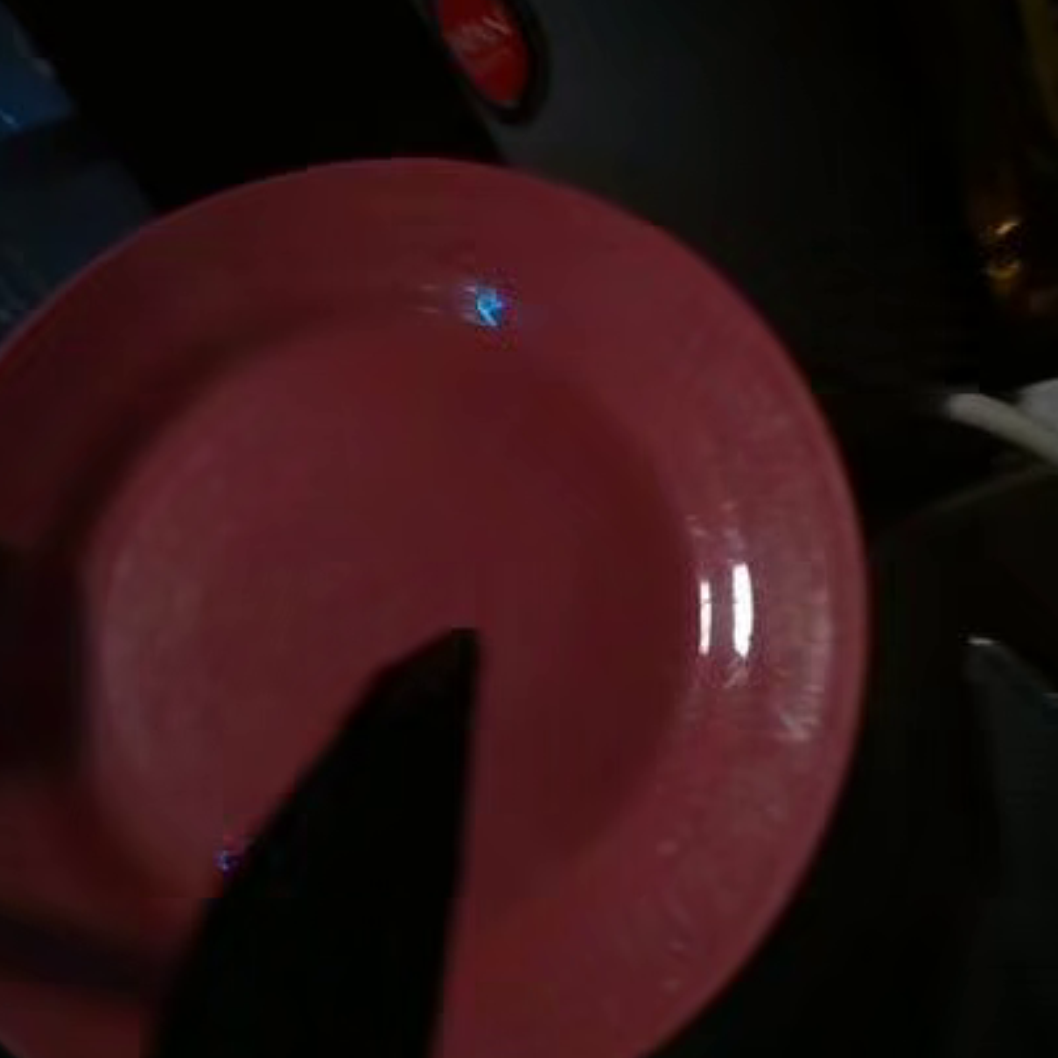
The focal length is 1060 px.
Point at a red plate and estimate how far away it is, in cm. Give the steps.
Position in the image: (360, 408)
Edge pixels: (0, 605), (856, 701)
Span in the image = sqrt((856 - 0)^2 + (701 - 605)^2) = 861 px
Real span: about 18.3 cm
Depth = focal length * real span / span in the image = 1060 * 18.3 / 861 = 22.5 cm
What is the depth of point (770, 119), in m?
0.303
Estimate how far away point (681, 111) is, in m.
0.295
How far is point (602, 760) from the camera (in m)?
0.225
